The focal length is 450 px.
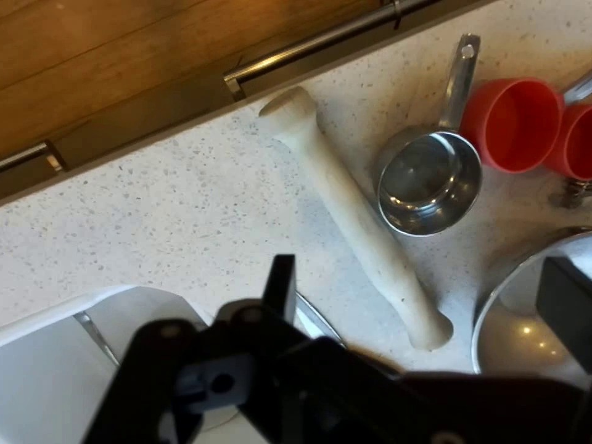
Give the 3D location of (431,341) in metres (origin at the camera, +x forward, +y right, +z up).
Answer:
(0.423, 0.129, -0.115)

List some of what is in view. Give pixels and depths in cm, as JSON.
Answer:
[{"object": "wooden pestle", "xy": [359, 229], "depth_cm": 37.4}, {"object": "steel bowl", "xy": [513, 329], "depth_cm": 43.3}, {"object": "steel measuring cup", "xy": [430, 185], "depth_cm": 39.4}, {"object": "blade", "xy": [317, 320], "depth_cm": 45.8}]

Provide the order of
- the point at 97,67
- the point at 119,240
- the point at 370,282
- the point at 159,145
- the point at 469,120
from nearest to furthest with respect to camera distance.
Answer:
the point at 469,120 < the point at 159,145 < the point at 119,240 < the point at 370,282 < the point at 97,67

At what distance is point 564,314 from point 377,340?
35.1 centimetres

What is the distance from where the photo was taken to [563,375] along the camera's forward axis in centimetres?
42.9

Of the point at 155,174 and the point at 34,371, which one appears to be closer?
the point at 155,174

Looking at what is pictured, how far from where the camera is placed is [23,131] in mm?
1258

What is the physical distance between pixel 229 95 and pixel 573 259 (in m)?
0.354

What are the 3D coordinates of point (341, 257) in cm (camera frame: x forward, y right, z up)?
(42.7, 4.3, -3.4)

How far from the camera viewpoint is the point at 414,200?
1.306ft

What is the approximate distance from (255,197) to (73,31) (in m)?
1.024

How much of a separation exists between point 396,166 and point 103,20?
1050 millimetres

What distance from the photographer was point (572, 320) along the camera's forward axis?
5.18 inches

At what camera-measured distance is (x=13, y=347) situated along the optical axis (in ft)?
1.937

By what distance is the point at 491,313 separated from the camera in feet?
1.375

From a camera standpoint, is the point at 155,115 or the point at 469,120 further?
the point at 155,115

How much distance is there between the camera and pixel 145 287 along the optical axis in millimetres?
433

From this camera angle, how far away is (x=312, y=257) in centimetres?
42.6
